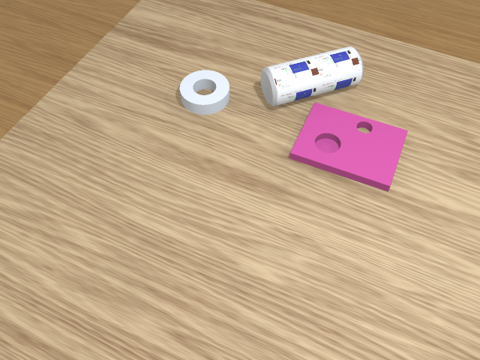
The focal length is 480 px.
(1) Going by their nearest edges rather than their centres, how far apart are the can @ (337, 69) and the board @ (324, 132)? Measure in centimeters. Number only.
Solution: 1
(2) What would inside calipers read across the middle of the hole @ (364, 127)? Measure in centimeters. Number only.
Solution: 2
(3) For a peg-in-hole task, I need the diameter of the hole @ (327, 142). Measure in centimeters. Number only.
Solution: 3
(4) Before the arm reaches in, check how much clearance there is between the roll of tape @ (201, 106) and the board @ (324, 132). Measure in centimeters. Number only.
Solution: 11
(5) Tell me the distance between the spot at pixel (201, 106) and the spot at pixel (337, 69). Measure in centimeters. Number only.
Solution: 19
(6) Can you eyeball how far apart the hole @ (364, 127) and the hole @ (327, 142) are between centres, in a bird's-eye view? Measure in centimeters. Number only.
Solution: 6
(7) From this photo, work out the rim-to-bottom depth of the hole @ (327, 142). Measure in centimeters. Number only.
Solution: 1
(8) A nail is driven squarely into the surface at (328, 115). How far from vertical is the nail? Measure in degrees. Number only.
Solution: 0
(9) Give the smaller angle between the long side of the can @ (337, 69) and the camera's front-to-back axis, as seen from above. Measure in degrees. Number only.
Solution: 70
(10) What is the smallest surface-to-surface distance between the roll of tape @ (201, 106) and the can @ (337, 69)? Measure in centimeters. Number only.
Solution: 4
